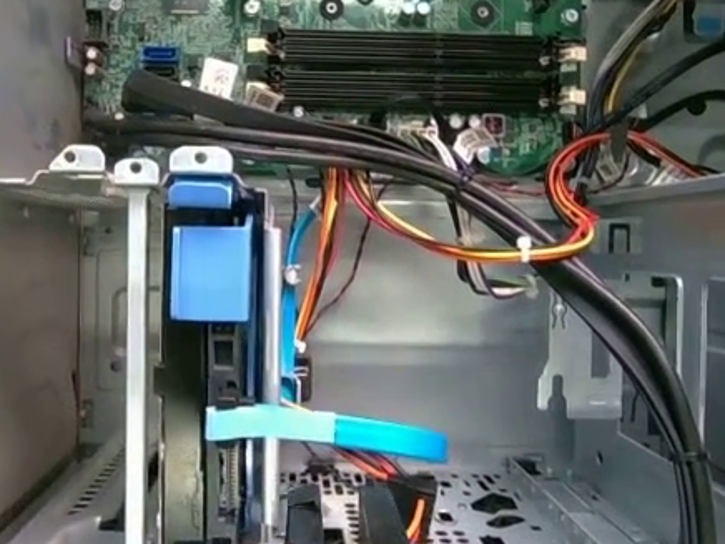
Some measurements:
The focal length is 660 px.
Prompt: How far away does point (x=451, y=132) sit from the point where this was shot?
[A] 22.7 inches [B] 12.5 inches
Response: [B] 12.5 inches

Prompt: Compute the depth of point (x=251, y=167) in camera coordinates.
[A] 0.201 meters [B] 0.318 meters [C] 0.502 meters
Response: [B] 0.318 meters

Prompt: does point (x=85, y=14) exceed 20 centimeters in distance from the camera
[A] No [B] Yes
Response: [B] Yes

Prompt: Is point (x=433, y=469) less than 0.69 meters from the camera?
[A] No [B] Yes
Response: [B] Yes

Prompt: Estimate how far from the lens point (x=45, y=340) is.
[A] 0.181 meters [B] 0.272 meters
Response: [B] 0.272 meters

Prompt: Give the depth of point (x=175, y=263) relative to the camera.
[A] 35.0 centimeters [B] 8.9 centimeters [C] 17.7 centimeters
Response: [C] 17.7 centimeters

